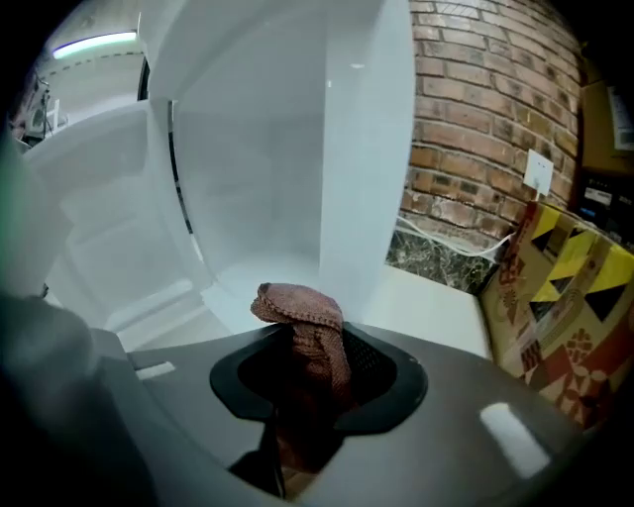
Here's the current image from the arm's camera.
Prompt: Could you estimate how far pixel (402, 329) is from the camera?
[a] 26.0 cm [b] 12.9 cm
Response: [a]

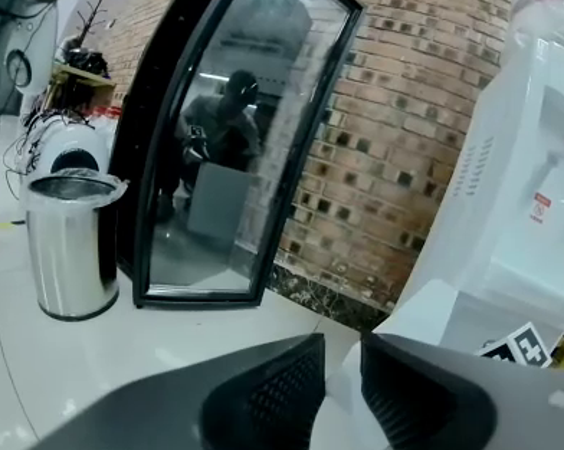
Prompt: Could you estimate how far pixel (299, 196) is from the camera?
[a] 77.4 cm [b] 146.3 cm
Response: [a]

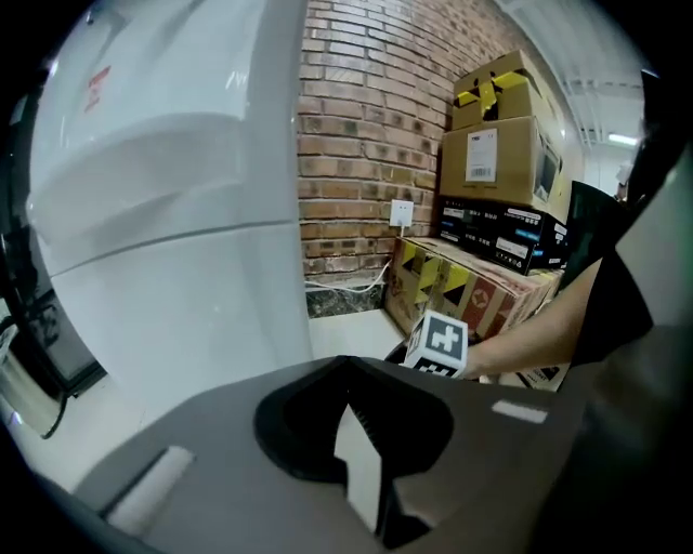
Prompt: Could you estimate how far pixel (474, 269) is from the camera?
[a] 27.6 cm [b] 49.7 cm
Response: [a]

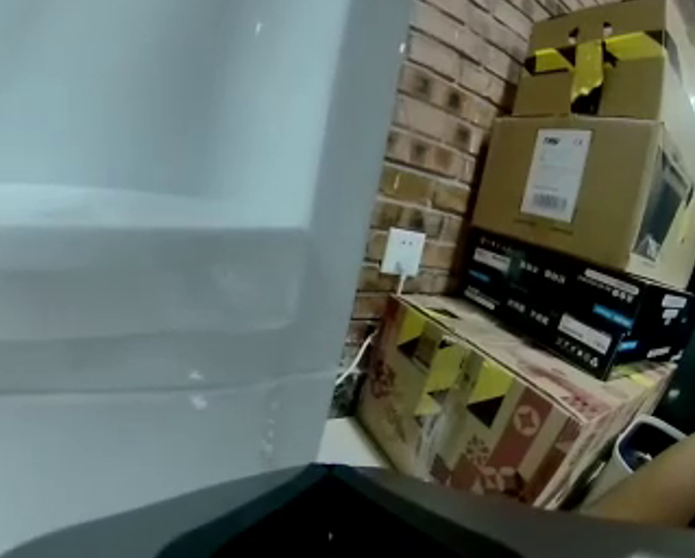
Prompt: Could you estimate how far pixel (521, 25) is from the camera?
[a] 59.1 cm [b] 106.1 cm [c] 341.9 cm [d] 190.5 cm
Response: [a]

